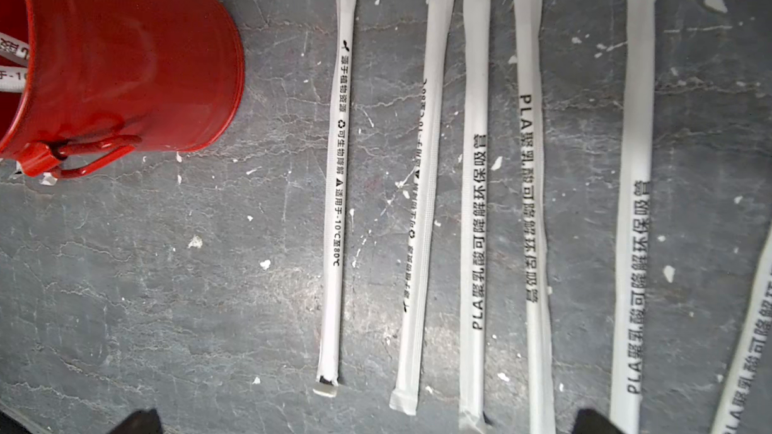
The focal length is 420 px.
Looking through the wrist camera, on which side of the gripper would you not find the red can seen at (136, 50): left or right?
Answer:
right
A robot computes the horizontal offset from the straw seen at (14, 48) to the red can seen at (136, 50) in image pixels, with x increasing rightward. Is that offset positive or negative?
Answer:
positive
